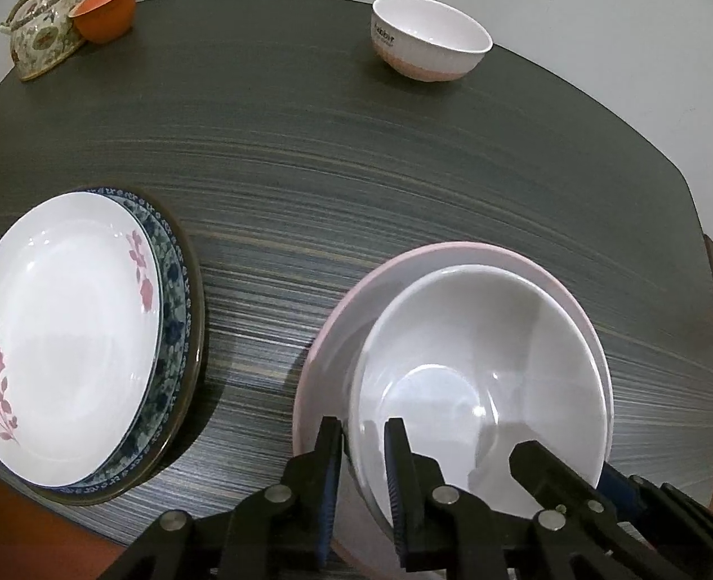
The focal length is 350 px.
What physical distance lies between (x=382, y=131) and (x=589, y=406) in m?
0.231

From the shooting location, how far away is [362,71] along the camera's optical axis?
276mm

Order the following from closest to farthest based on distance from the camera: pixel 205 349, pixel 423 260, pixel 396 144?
pixel 423 260 < pixel 205 349 < pixel 396 144

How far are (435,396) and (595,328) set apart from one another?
0.173 meters

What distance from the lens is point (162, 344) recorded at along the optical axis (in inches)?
5.77

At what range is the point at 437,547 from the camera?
0.057 meters

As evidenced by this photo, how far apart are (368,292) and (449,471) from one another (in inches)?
3.74

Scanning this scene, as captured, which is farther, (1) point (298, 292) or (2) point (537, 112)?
(2) point (537, 112)

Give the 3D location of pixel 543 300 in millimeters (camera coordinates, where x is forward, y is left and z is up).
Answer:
(124, -74, -2)

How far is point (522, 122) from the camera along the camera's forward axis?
0.295 meters

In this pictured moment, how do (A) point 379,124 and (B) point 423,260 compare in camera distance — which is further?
(A) point 379,124

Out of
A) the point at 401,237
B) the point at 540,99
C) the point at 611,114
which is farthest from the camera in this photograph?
the point at 611,114

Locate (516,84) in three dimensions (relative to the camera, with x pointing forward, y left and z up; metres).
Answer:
(0.324, -0.182, 0.248)

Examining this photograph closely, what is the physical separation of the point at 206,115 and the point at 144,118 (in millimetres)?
58

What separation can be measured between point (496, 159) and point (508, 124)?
6.3 centimetres

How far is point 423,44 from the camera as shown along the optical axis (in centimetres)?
22.3

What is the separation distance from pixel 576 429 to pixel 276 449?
14.9cm

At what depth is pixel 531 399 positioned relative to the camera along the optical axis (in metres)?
0.141

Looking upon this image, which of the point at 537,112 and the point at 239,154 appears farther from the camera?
the point at 537,112

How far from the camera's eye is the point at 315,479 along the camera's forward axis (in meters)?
0.079

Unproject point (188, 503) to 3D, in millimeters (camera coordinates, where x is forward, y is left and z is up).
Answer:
(145, 92, -112)

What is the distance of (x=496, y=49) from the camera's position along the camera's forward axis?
1.149 ft

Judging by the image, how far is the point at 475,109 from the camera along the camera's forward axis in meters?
0.285
